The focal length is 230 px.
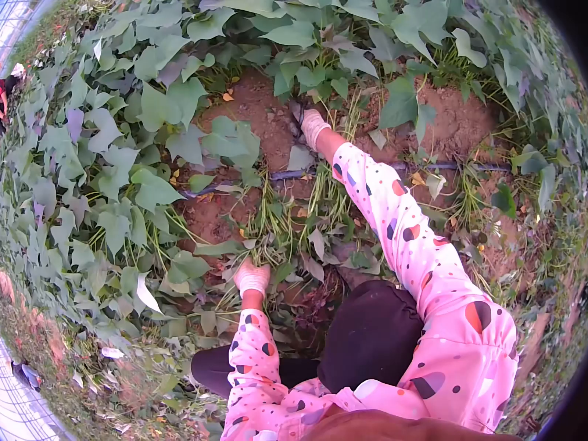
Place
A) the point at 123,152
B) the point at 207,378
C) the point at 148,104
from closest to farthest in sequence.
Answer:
the point at 148,104, the point at 123,152, the point at 207,378

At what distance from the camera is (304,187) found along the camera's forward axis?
583 mm

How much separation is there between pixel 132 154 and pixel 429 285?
473mm

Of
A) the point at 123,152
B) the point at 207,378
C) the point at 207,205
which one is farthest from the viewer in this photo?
the point at 207,205

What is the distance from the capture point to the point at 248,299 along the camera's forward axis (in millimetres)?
506

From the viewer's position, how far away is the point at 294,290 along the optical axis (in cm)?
60.7

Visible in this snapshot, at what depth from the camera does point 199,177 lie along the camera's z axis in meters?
0.503

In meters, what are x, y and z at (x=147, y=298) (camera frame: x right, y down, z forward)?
(-0.318, 0.176, 0.402)

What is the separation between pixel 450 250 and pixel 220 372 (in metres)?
0.585

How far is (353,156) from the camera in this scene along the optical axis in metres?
0.401

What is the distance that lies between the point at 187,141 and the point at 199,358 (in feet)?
1.770

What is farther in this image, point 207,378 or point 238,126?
point 207,378

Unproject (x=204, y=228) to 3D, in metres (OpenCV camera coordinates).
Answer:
(-0.261, 0.024, 0.625)

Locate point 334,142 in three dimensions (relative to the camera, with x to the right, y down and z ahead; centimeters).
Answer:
(8.4, -15.4, 42.9)

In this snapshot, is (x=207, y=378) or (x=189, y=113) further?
(x=207, y=378)

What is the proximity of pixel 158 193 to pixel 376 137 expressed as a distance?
52.1 centimetres

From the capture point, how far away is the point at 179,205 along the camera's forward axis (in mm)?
621

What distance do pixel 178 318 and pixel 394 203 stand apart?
0.610 meters

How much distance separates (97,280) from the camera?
390mm

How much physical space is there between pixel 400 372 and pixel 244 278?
45.1 centimetres

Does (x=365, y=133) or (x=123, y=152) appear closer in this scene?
(x=123, y=152)

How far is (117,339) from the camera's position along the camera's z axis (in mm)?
487

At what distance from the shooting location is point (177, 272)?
46.2 centimetres
